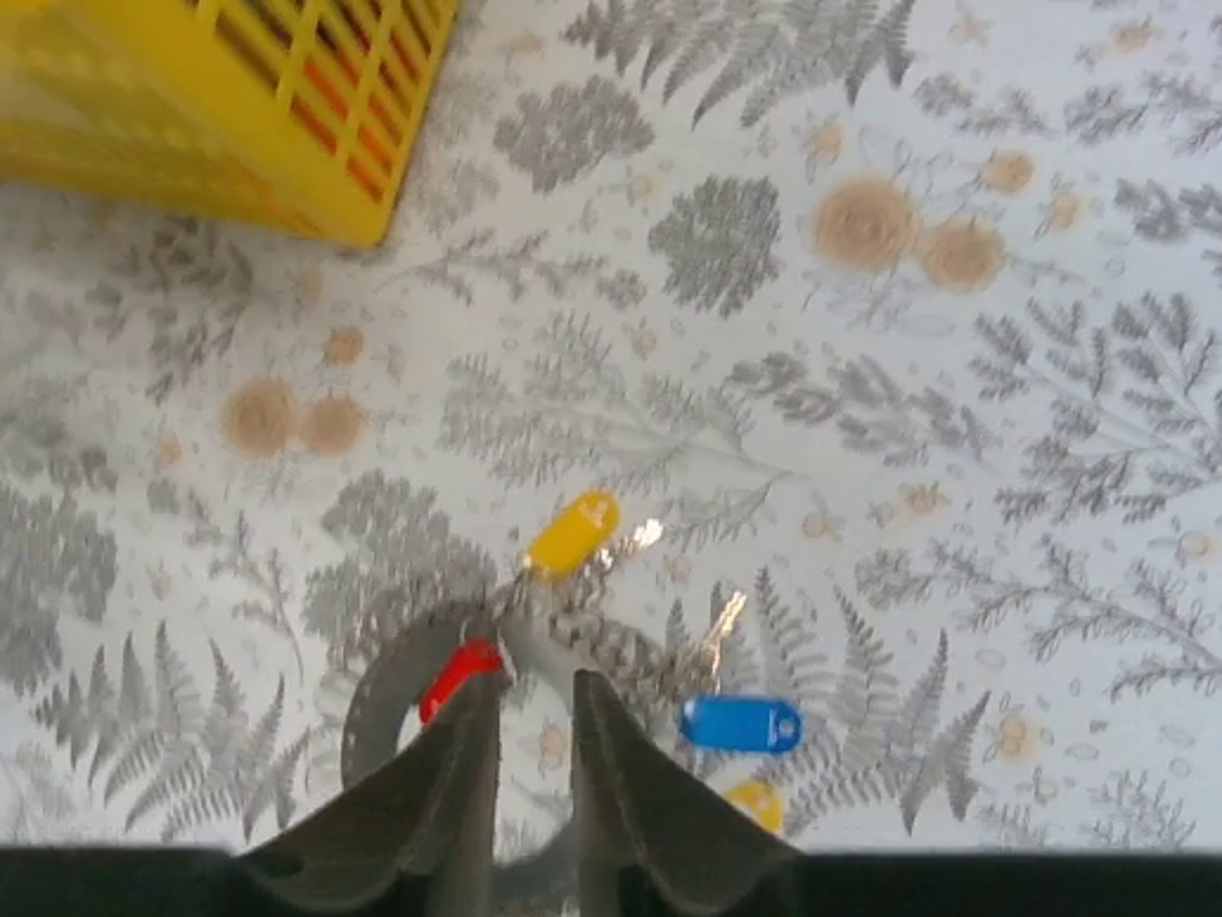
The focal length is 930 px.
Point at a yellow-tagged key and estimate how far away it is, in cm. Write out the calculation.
Position in the image: (593, 515)
Edges: (538, 572), (612, 498)
Apparent size = sqrt((612 - 538)^2 + (572 - 498)^2) = 105 px
True size: about 4.5 cm
Depth = focal length * true size / apparent size = 930 * 4.5 / 105 = 39.9 cm
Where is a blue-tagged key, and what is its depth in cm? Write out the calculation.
Position in the image: (761, 726)
Edges: (678, 719), (801, 727)
Apparent size = sqrt((801 - 678)^2 + (727 - 719)^2) = 123 px
True size: about 4.8 cm
Depth = focal length * true size / apparent size = 930 * 4.8 / 123 = 36.3 cm
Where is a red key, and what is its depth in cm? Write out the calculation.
Position in the image: (481, 650)
Edges: (420, 700), (496, 649)
Apparent size = sqrt((496 - 420)^2 + (700 - 649)^2) = 92 px
True size: about 4.2 cm
Depth = focal length * true size / apparent size = 930 * 4.2 / 92 = 42.5 cm
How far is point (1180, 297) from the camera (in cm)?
34.8
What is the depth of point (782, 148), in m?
0.396
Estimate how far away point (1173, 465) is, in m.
0.342
